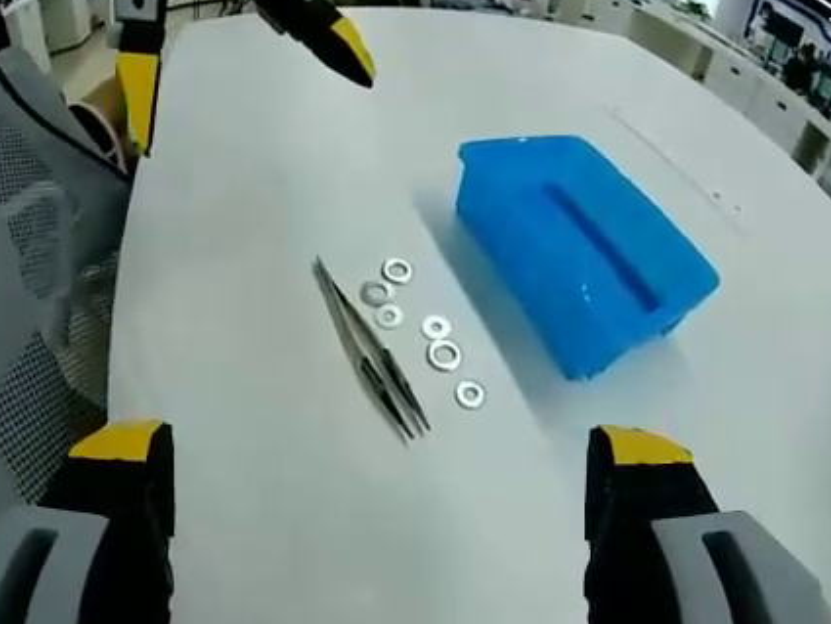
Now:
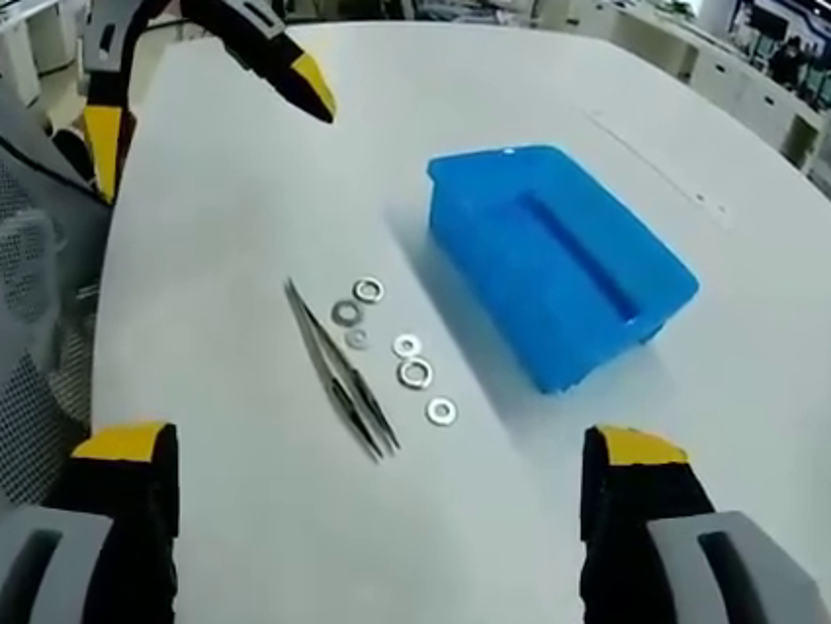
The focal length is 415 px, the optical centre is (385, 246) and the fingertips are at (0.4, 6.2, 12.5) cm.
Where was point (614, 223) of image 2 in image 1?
[639, 216]
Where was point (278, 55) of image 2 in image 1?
[317, 18]
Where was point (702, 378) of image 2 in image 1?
[718, 373]
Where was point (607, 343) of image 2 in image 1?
[630, 333]
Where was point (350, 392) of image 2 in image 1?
[380, 371]
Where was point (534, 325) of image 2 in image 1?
[564, 311]
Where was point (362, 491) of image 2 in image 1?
[386, 473]
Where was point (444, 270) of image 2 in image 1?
[473, 254]
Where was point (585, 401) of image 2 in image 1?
[609, 389]
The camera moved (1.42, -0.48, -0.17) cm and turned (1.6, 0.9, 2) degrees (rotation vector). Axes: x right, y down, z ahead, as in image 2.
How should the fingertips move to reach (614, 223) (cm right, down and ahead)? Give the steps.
Match in image 1: (639, 216)
Lens distortion: too large to triangulate
Depth by eye ≈ 26.3 cm
Right of the camera ≈ 16.4 cm
Down from the camera ≈ -1.6 cm
Offset = (right, down, depth) − fingertips = (16.4, -1.6, 26.3) − (0.4, 6.2, 12.5) = (16.0, -7.8, 13.8) cm
Is that point where the fingertips would close? no
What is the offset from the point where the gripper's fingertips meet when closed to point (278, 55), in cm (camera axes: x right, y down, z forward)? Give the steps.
Match in image 1: (317, 18)
Lens distortion: too large to triangulate
Depth by eye ≈ 24.2 cm
Right of the camera ≈ -6.9 cm
Down from the camera ≈ -12.3 cm
Offset = (right, down, depth) − fingertips = (-6.9, -12.3, 24.2) − (0.4, 6.2, 12.5) = (-7.3, -18.5, 11.7) cm
Is that point where the fingertips would close? no
